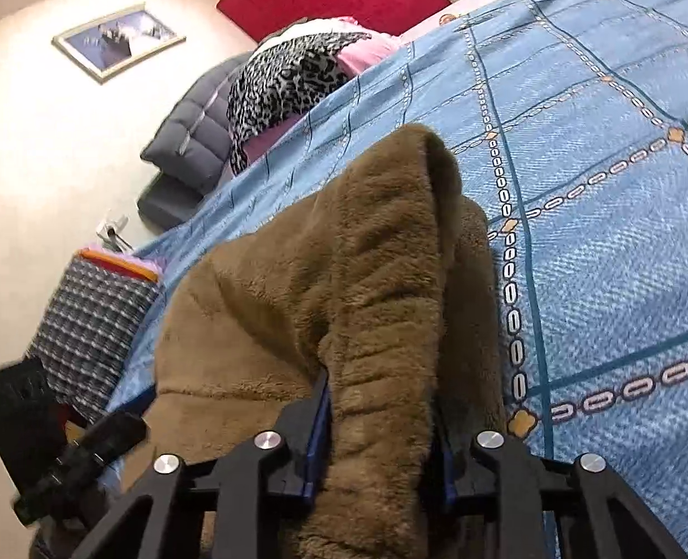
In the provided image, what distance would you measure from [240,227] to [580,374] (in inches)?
26.33

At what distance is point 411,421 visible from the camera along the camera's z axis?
3.07 inches

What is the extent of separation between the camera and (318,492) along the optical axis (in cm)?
7.2

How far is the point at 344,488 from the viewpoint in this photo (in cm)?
7.2

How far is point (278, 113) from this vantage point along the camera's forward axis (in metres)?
1.076

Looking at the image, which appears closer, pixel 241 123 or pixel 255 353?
pixel 255 353

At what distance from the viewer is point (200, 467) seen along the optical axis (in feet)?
0.241

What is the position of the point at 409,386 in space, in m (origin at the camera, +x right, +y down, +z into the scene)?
(0.016, 0.027, 0.083)

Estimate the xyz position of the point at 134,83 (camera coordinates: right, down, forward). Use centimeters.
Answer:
(-135.4, -123.1, 158.0)

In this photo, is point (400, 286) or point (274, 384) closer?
point (400, 286)

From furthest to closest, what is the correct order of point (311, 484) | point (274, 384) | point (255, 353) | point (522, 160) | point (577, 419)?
point (522, 160) > point (255, 353) > point (274, 384) > point (577, 419) > point (311, 484)

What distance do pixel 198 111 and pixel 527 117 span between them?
1.839 metres

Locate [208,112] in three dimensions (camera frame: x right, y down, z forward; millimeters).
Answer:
(-787, -944, 1653)

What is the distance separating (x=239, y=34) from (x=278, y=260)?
12.480ft

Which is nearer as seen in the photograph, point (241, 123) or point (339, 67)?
point (339, 67)

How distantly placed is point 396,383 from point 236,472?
46 millimetres

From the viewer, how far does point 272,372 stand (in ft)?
0.508

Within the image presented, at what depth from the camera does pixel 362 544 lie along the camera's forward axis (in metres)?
0.062

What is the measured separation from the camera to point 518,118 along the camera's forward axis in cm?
25.2

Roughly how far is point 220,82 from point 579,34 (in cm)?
218.1

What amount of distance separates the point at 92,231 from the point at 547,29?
1.640 meters

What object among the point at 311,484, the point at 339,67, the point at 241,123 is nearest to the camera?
the point at 311,484

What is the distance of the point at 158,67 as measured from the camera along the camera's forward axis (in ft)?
5.834
